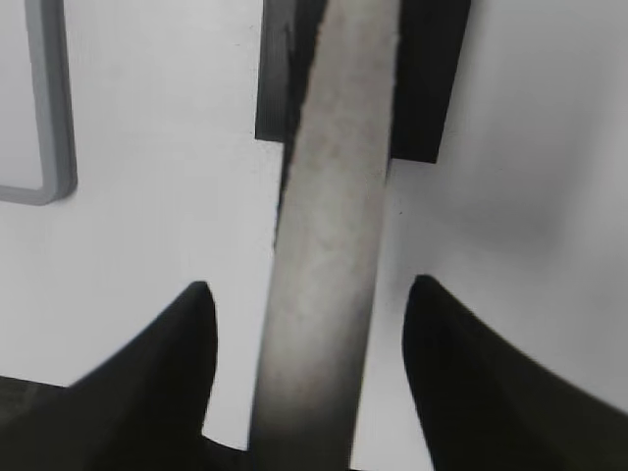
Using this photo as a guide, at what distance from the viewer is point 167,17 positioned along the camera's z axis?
19.5 centimetres

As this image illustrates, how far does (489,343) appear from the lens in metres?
0.091

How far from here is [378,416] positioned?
263mm

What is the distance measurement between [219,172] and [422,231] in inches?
3.79

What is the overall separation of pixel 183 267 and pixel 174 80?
0.090 metres

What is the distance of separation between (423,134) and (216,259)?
114mm

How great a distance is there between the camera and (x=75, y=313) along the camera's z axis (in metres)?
0.256

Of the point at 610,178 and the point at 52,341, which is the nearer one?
the point at 610,178

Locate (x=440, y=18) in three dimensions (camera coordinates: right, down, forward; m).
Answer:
(0.047, -0.075, 0.182)

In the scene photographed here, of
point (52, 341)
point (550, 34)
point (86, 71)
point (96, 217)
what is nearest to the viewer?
point (550, 34)

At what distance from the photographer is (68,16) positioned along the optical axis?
199 millimetres

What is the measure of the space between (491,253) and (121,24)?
0.614 feet

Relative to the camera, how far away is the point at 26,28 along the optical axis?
19.6 centimetres

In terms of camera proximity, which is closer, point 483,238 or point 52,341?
point 483,238

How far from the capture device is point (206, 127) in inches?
8.31

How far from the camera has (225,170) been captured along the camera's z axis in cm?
21.8

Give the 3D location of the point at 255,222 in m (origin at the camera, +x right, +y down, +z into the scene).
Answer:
(-0.028, 0.002, 0.226)

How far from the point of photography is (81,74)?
0.681 ft

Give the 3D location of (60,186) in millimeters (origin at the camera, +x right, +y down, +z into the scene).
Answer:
(-116, -14, 221)

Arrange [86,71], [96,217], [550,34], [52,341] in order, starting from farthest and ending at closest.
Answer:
1. [52,341]
2. [96,217]
3. [86,71]
4. [550,34]

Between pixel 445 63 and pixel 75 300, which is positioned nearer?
pixel 445 63

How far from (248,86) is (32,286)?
0.157 meters
